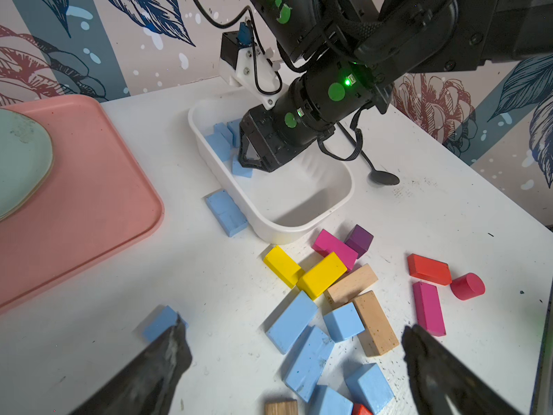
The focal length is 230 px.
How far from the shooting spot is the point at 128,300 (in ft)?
0.85

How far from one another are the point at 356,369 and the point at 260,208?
22.3 centimetres

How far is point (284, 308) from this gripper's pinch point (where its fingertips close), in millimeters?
198

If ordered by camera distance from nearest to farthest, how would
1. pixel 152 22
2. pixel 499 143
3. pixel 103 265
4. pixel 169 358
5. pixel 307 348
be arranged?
pixel 169 358, pixel 307 348, pixel 103 265, pixel 152 22, pixel 499 143

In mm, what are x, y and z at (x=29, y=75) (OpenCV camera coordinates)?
(-347, -174, 350)

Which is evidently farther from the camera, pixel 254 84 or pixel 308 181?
pixel 308 181

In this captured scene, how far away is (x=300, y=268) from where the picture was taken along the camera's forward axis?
0.30m

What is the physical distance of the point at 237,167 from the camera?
35.5 cm

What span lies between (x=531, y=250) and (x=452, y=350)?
30.1 cm

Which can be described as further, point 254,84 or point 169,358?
point 254,84

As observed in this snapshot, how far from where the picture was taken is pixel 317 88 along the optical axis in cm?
21.0

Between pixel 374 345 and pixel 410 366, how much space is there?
0.19 metres

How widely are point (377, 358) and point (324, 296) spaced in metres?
0.09

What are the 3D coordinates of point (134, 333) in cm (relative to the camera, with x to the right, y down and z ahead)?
(-14.0, 11.8, 24.5)

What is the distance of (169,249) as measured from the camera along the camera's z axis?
0.968 ft

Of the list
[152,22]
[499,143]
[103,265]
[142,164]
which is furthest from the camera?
[499,143]

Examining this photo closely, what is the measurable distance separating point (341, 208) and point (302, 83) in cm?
21.0

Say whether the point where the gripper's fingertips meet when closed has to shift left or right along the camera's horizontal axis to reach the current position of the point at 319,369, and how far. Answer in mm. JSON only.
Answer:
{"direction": "right", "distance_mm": 38}

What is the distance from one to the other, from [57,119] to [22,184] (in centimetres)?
12.4

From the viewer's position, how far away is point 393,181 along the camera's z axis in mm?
410

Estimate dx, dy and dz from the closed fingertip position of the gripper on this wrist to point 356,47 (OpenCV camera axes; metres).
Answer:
(0.053, -0.161, 0.074)

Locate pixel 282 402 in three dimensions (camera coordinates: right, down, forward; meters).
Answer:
(0.006, 0.181, 0.235)

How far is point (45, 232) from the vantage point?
0.912 ft

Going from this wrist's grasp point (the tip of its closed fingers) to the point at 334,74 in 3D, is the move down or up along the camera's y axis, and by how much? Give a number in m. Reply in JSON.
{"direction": "up", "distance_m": 0.155}

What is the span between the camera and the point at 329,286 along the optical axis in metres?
0.29

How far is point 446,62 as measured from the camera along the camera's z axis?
0.472ft

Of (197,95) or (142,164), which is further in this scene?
(197,95)
